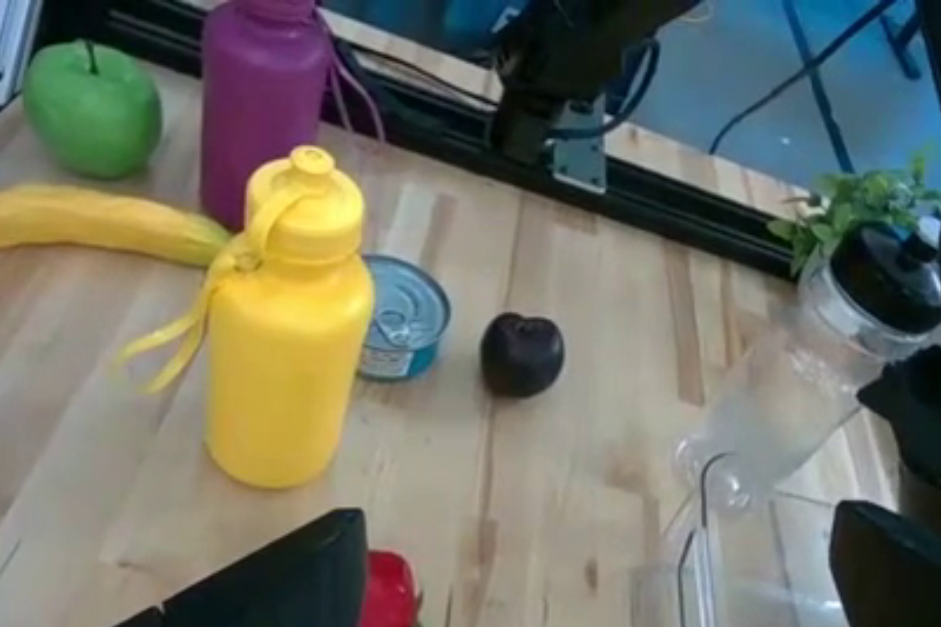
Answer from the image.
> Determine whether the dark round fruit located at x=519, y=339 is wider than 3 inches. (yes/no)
No
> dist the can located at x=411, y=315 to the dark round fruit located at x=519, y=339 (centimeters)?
Close to 7.2 centimeters.
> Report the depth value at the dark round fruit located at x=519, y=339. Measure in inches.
Estimated at 19.5 inches.
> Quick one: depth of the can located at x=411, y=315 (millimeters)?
It's about 498 millimeters away.
